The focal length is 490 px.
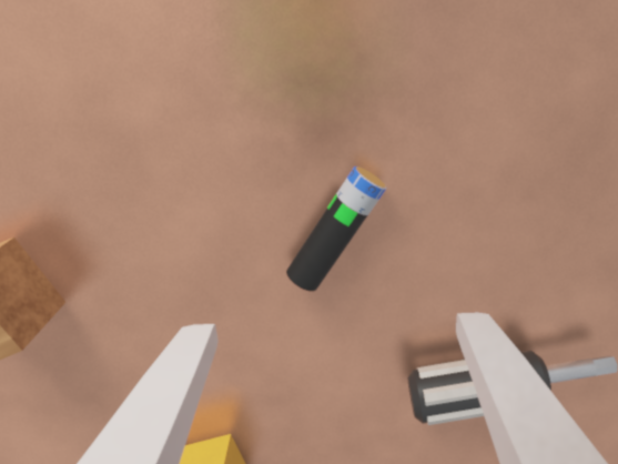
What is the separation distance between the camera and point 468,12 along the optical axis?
0.534 feet

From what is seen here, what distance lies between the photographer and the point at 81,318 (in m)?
0.216

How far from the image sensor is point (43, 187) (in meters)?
0.193

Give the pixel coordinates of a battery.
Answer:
(335, 229)

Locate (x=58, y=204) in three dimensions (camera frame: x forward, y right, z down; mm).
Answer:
(196, -92, -10)

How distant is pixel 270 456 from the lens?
0.246 metres

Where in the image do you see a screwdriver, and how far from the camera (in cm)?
[458, 395], 19.9 cm

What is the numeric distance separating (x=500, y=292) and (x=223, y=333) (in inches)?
4.75

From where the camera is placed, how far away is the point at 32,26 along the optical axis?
171mm

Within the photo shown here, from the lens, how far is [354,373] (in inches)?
8.84

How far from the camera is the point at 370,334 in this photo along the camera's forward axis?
8.50 inches

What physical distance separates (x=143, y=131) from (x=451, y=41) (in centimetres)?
11.2

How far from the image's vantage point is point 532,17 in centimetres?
16.2

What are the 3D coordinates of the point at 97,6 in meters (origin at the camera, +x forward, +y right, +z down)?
(0.168, -0.067, -0.072)
